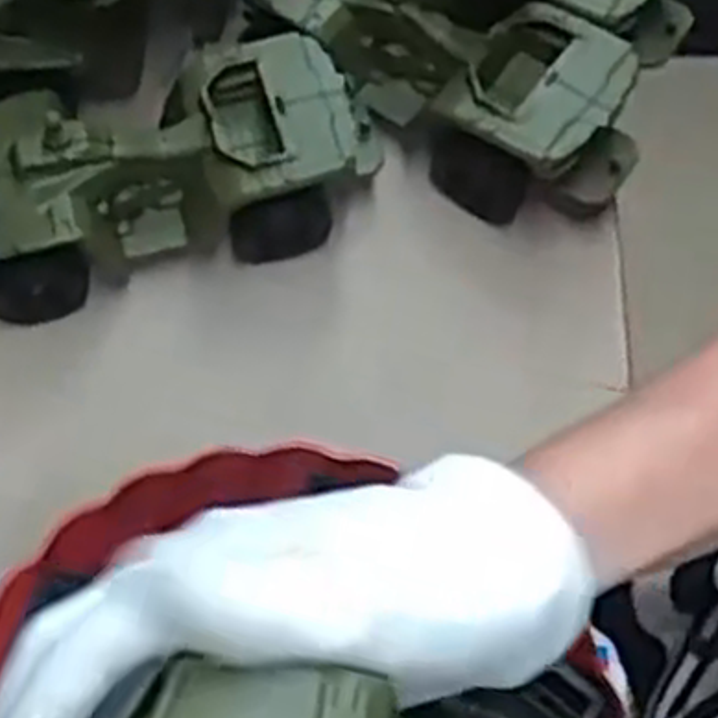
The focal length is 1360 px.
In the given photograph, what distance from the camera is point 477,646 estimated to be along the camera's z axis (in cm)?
30.4

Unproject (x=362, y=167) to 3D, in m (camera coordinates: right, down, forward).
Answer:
(0.002, -0.086, 0.608)

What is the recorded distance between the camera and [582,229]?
0.630m

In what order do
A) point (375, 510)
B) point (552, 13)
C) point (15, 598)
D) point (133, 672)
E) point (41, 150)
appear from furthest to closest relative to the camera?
point (552, 13), point (41, 150), point (15, 598), point (375, 510), point (133, 672)

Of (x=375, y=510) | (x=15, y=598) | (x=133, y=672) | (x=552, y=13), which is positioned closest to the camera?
(x=133, y=672)

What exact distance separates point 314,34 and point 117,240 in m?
0.129

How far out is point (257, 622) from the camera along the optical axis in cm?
27.8

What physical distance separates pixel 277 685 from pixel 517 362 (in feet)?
1.208

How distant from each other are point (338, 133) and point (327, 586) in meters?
0.324

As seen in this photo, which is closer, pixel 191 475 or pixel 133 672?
pixel 133 672

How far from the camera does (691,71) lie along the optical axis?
61.69 inches

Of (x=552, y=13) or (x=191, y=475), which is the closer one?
(x=191, y=475)

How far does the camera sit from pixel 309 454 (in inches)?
21.13

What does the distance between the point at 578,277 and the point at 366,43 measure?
0.144 m

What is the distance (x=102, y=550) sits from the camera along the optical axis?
20.82 inches

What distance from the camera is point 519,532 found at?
333mm

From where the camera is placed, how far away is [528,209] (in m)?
0.638

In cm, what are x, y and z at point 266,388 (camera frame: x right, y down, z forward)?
(-4.4, 1.4, 65.4)

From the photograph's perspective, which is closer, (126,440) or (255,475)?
(255,475)

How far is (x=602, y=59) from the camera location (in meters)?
0.600

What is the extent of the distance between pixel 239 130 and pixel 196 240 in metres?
0.054

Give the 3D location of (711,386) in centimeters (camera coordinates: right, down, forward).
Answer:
(9.0, 0.7, 36.2)

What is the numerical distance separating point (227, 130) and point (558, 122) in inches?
5.73
